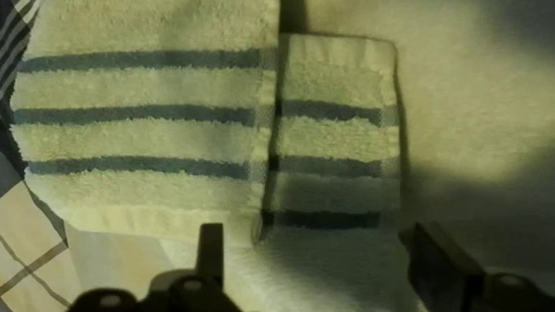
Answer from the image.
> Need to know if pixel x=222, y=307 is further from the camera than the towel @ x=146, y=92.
no
